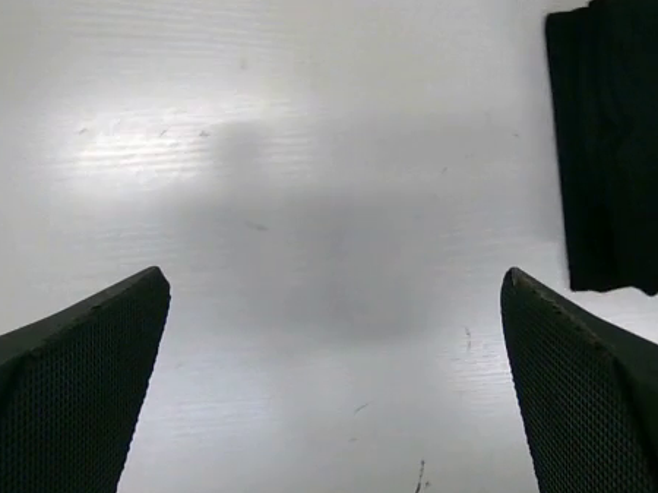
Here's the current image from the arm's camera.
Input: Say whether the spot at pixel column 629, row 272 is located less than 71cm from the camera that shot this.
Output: yes
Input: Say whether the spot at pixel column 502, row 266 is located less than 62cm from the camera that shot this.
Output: yes
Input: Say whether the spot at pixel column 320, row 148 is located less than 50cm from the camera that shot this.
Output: yes
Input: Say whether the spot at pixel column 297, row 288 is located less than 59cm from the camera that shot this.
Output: yes
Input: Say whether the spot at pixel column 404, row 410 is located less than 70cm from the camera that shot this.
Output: yes
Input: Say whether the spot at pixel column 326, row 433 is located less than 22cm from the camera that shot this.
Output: no
